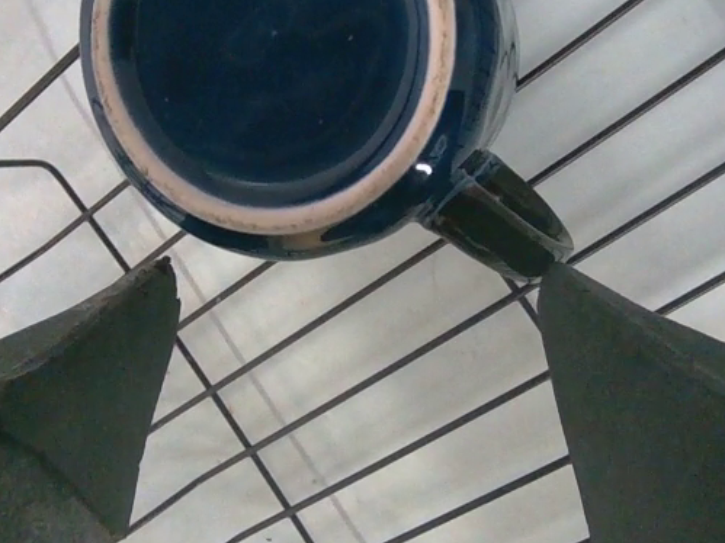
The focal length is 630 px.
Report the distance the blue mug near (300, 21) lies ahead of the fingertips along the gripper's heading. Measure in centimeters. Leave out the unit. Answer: 1.6
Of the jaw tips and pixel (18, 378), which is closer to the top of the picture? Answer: the jaw tips
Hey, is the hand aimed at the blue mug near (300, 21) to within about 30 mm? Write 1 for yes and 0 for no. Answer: 0
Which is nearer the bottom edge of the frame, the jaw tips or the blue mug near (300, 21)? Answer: the jaw tips
